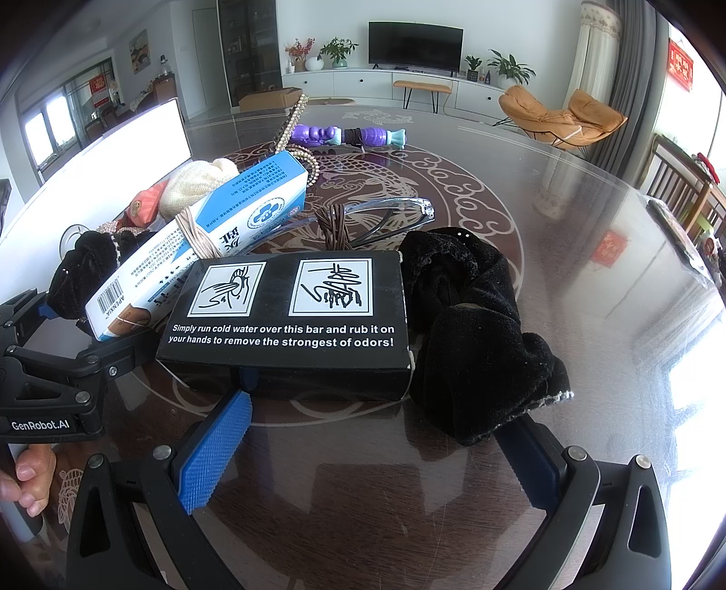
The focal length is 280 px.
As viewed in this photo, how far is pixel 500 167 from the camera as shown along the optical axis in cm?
25.1

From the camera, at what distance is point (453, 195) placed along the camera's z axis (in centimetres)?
20.6

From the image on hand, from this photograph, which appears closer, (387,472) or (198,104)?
(387,472)

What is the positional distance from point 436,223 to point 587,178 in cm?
31.5

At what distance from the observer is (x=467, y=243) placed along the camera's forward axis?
0.387ft

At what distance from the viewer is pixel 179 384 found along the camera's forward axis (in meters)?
0.112

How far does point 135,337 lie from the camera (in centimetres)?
10.1

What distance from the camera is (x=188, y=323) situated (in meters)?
0.093

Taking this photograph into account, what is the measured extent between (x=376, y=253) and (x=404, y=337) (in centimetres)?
4.1

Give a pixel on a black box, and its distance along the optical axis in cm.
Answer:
(291, 318), 9.5 cm

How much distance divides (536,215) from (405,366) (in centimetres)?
19.9

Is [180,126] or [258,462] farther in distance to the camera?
[180,126]

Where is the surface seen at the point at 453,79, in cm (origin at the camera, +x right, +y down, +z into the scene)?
(75.9, -206.5, 174.6)

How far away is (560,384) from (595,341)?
0.090m

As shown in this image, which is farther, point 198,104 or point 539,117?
point 198,104

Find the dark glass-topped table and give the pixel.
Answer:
[567,218]

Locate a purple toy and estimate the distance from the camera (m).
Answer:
[350,135], 0.241 m

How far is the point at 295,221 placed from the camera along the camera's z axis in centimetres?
18.3

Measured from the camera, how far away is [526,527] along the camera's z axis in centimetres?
7.4

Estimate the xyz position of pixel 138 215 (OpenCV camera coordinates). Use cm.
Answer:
(-16.4, -6.9, 13.9)
